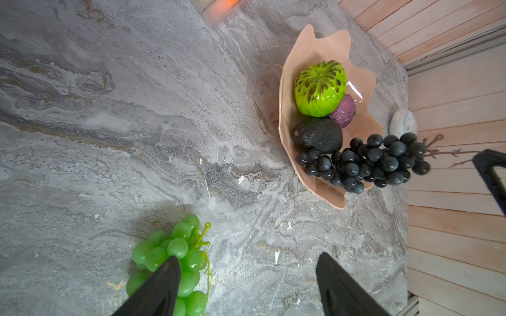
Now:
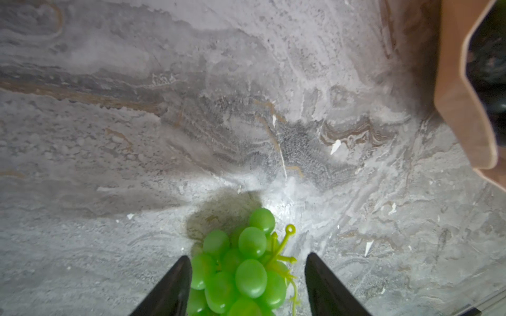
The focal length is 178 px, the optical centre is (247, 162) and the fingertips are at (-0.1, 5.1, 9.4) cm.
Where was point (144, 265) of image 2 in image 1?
[97, 258]
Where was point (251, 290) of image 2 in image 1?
[176, 253]
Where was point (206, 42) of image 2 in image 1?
[162, 120]
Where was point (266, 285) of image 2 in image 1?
[187, 252]
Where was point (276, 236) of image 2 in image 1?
[198, 232]
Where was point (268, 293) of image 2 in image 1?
[188, 259]
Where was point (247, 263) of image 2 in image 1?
[176, 240]
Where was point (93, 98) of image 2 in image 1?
[92, 141]
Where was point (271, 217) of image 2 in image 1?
[196, 220]
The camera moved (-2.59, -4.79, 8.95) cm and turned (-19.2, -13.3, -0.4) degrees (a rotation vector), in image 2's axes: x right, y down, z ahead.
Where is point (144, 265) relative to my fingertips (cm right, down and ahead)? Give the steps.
Same point in image 1: (97, 258)
Lens distortion: small
Corrected for the turn = (97, 258) rotated by (19.2, 13.3, 0.4) degrees = (167, 182)
Disparity in y = 182 - 265 = -83 px
Pixels from centre = 182 - 162 = 20 px
Depth = (focal length × move down - pixels from centre × move ahead) / disparity = (178 × (-4.79) - 20 × 8.95) / (-83) = (-852.62 - 179) / (-83) = -1031.62 / (-83) = 12.4 cm
Right of the camera ≈ -7.2 cm
Down from the camera ≈ 6.7 cm
From the fingertips = (right, down, depth) - fingertips = (-7.2, 6.7, 12.4) - (-0.1, 5.1, 9.4) = (-7.1, 1.6, 3.0) cm
Between the fingers? no
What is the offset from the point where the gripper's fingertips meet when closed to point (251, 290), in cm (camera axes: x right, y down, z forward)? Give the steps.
Same point in image 1: (176, 253)
Lens distortion: small
Corrected for the turn = (176, 253) rotated by (19.2, 13.3, 0.4) degrees = (225, 183)
Disparity in y = 183 - 290 = -107 px
Pixels from centre = 183 - 162 = 21 px
Depth = (focal length × move down - pixels from centre × move ahead) / disparity = (178 × (-4.79) - 21 × 8.95) / (-107) = (-852.62 - 187.95) / (-107) = -1040.57 / (-107) = 9.7 cm
Right of the camera ≈ 0.2 cm
Down from the camera ≈ 6.5 cm
From the fingertips = (right, down, depth) - fingertips = (0.2, 6.5, 9.7) - (-0.1, 5.1, 9.4) = (0.3, 1.4, 0.3) cm
Between the fingers? maybe
